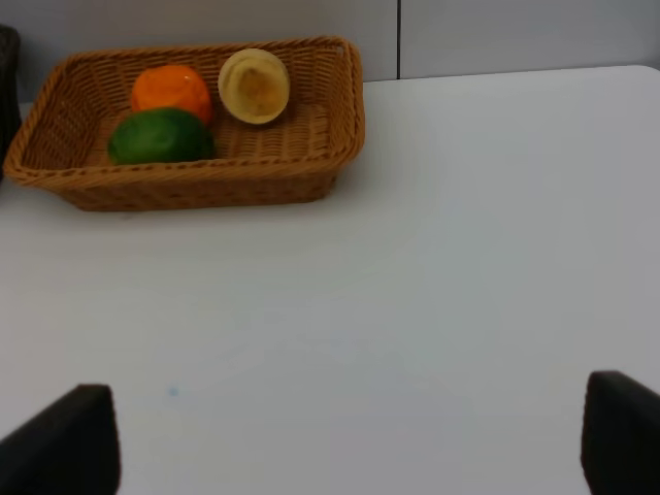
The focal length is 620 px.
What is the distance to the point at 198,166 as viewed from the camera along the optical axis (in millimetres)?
483

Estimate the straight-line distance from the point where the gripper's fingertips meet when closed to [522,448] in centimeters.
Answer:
28.7

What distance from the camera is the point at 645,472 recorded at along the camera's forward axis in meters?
0.10

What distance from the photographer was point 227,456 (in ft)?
1.25

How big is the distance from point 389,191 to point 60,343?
0.948 feet

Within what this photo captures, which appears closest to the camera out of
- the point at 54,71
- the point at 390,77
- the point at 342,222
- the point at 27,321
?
the point at 27,321

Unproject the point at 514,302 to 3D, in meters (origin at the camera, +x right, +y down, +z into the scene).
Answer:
(0.133, 0.036, 0.447)

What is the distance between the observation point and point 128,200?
1.715 ft

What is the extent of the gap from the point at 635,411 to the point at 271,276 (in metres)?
0.39

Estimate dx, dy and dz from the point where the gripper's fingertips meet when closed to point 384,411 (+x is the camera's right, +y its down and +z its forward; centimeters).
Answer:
(3.1, 7.0, 27.3)

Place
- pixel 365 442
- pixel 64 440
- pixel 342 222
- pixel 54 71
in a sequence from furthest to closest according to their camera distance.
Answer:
1. pixel 54 71
2. pixel 342 222
3. pixel 365 442
4. pixel 64 440

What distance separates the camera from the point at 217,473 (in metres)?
0.37

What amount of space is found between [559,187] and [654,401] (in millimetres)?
460

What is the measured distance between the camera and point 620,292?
447 millimetres

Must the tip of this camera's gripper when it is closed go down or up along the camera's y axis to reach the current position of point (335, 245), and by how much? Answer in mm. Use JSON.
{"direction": "up", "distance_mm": 35}

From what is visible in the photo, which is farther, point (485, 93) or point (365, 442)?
point (485, 93)

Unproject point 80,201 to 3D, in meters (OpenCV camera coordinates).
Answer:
(-0.206, -0.042, 0.523)

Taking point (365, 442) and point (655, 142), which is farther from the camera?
point (655, 142)

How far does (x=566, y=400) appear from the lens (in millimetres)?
390

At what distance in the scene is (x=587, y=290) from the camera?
451mm

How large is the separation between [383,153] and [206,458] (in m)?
0.32

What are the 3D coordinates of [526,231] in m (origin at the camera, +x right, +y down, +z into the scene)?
(0.158, -0.016, 0.497)

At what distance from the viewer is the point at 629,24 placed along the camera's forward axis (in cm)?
62.5

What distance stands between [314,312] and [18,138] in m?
0.29

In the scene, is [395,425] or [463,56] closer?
[395,425]

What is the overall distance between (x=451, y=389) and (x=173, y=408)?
180 millimetres

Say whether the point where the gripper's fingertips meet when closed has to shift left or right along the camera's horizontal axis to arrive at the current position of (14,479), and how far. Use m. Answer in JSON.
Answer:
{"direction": "left", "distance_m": 0.047}
